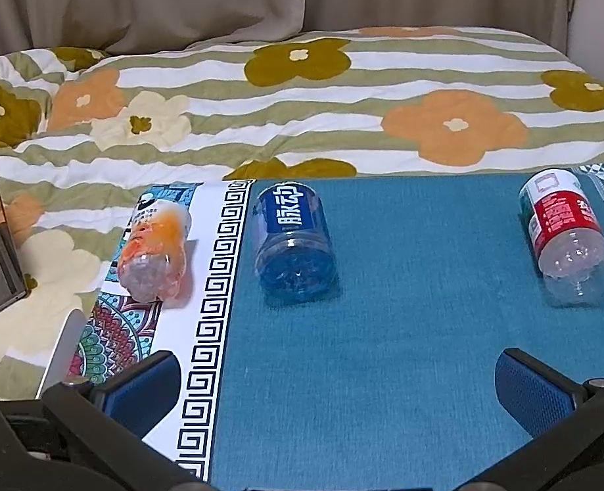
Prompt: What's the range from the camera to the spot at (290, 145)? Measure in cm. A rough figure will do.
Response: About 92 cm.

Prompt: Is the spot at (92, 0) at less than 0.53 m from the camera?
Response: no

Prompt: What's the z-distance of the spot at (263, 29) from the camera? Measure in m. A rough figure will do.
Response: The spot at (263, 29) sits about 1.31 m away.

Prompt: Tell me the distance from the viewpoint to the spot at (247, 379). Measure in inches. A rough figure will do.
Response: It's 14 in away.

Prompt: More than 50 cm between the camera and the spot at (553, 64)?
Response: yes

